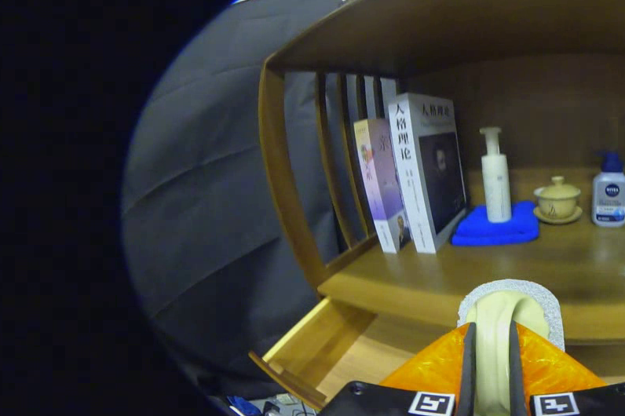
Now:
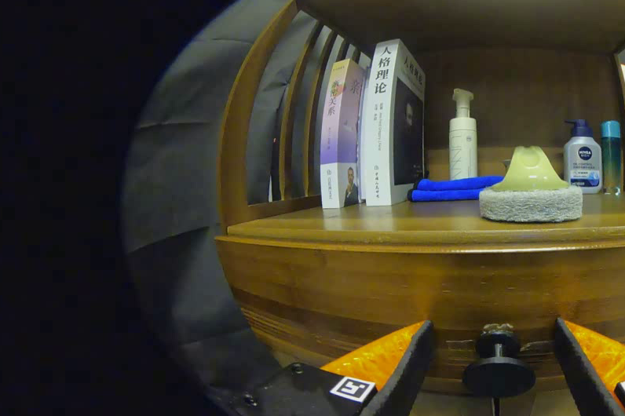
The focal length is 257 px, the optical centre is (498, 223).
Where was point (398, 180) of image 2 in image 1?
[439, 227]
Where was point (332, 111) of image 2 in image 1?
[369, 175]
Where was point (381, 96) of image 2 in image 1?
[409, 163]
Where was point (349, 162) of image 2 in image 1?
[397, 212]
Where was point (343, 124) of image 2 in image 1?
[383, 184]
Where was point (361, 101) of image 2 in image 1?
[393, 160]
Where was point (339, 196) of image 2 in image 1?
[394, 243]
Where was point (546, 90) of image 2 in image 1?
[581, 104]
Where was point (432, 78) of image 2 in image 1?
[460, 99]
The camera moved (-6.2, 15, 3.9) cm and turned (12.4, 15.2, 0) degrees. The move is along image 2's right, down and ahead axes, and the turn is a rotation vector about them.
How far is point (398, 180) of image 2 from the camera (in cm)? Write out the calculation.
Match in image 1: (439, 227)
Lens distortion: too large to triangulate
Depth ≈ 30.8 cm
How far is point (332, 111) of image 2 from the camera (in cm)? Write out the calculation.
Match in image 1: (369, 175)
Lens distortion: too large to triangulate
Depth ≈ 24.6 cm
